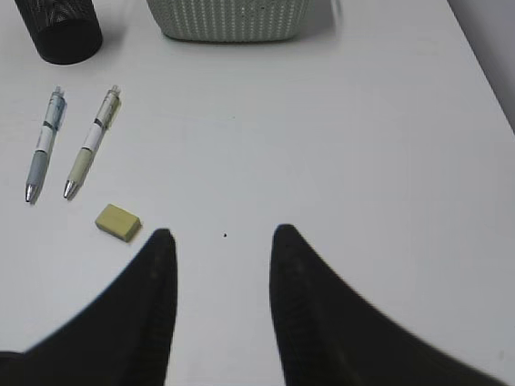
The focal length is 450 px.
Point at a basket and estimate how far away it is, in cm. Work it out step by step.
Location: (227, 5)
Edges: (148, 5), (309, 5)
Size in pixels = 309 - 148 = 161 px
Physical size ≈ 18.0 cm
Depth = focal length * physical size / size in pixels = 450 * 18.0 / 161 = 50.3 cm
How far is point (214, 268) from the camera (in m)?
0.358
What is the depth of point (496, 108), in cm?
45.4
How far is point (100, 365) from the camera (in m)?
0.062
